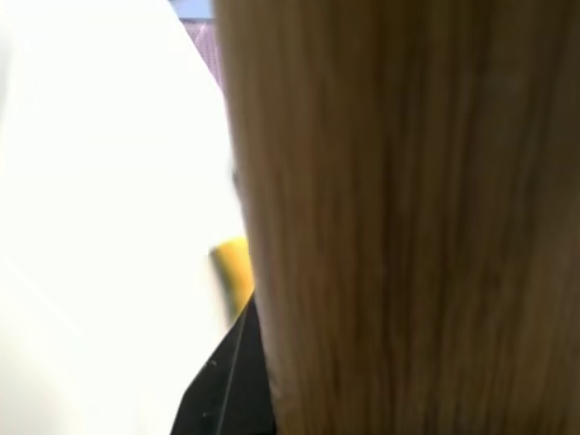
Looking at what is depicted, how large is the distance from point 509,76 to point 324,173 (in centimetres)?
1.6

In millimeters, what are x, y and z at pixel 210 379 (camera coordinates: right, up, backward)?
(-11, -22, -67)

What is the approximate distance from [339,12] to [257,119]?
1.1 cm

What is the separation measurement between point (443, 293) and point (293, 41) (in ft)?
0.084

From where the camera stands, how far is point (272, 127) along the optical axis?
42 millimetres

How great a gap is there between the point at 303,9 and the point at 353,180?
14mm

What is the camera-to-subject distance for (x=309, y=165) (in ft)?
0.141

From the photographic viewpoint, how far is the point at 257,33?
40mm

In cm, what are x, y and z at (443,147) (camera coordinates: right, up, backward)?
(1.2, 0.6, -4.0)

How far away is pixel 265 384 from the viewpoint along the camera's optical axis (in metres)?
0.064

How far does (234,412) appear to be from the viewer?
0.061 metres

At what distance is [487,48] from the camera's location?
0.036 m

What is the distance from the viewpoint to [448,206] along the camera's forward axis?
41 millimetres

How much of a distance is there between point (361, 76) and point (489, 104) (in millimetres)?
10

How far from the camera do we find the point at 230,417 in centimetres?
6.0

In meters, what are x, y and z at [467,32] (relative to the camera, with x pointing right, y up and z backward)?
(0.013, 0.014, -0.036)

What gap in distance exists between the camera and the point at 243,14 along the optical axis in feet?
0.130
